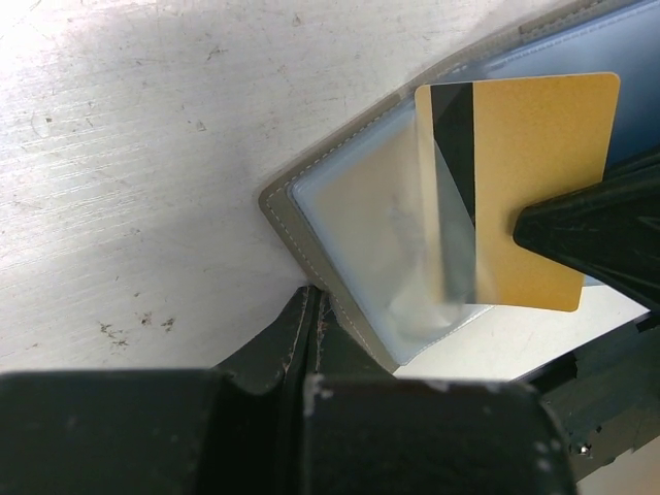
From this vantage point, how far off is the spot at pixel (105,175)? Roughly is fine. 111 mm
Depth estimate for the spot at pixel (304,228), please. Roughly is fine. 138 mm
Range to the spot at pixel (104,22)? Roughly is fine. 97 mm
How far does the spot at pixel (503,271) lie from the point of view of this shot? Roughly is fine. 149 mm
